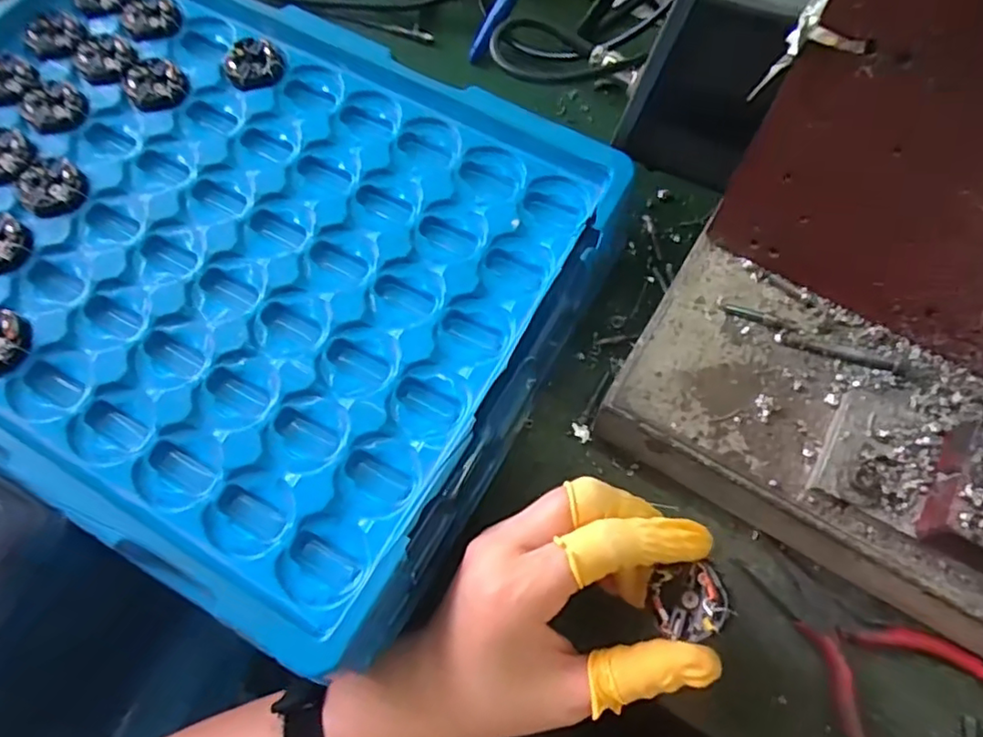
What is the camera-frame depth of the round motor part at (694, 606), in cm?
23.1
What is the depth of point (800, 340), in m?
0.271
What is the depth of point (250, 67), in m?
0.350
